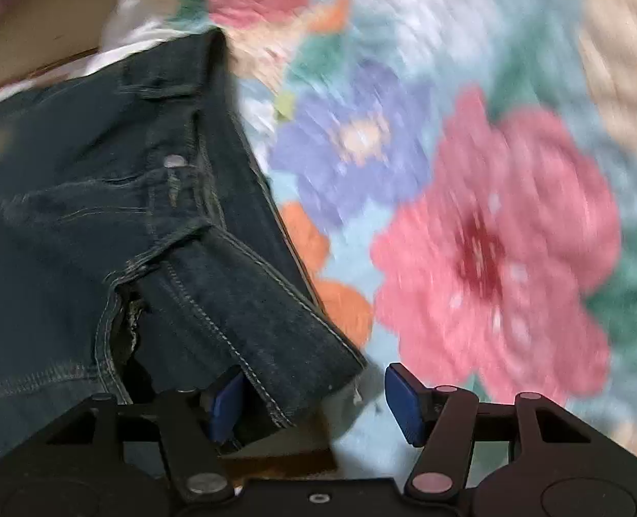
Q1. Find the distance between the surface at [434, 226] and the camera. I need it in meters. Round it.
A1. 0.21

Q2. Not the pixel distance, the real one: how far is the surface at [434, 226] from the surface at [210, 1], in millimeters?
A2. 405

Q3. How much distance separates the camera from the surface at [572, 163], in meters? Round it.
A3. 0.12

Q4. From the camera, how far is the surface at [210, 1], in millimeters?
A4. 387

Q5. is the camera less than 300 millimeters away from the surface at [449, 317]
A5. Yes.

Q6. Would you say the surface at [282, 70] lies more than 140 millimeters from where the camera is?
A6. Yes.

